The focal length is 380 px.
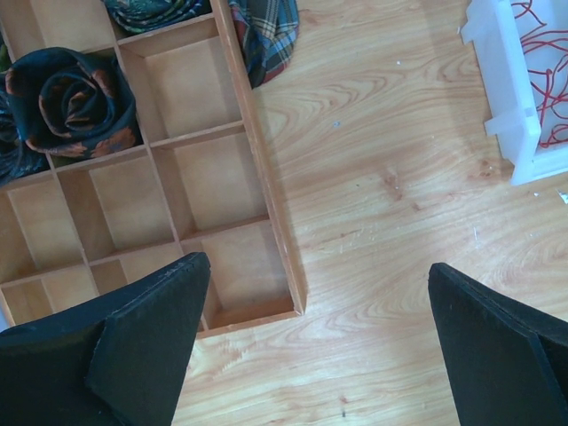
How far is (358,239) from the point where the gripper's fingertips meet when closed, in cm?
23.2

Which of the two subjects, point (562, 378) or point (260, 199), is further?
point (260, 199)

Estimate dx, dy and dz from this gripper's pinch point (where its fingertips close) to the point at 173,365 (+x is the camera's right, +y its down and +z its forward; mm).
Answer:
(-47, 26, -29)

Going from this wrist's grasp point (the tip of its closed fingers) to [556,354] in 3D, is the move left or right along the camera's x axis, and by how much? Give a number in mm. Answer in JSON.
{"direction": "right", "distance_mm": 35}

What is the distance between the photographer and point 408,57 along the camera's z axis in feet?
1.173

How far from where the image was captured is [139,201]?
0.381 meters

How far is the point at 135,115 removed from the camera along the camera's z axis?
12.62 inches

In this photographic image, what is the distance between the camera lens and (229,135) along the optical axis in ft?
1.172

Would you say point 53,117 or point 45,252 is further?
point 45,252

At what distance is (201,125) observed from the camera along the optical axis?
0.363m

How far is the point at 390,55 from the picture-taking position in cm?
36.0

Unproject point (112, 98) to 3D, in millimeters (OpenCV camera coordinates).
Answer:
(-131, -89, 307)

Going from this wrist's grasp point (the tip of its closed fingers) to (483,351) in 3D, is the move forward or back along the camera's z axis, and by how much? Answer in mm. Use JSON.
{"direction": "back", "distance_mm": 57}

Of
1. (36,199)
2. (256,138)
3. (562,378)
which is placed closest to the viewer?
(562,378)

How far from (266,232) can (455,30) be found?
0.870 ft

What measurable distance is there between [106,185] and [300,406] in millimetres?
291

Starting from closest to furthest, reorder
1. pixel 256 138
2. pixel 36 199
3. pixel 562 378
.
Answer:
pixel 562 378, pixel 256 138, pixel 36 199

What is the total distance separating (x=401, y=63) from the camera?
0.359 meters

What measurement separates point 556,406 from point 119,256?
0.345 metres

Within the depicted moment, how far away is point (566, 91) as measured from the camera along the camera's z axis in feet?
1.107

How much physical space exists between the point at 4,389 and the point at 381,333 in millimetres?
357

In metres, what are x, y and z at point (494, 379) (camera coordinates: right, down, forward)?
(0.050, 0.039, 0.085)

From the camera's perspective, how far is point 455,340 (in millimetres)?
110

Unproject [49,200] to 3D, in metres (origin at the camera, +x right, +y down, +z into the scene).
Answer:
(-0.224, -0.012, 0.387)

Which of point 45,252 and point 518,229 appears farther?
point 45,252

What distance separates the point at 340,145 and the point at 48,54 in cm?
24.7

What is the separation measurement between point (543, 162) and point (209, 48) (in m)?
0.311
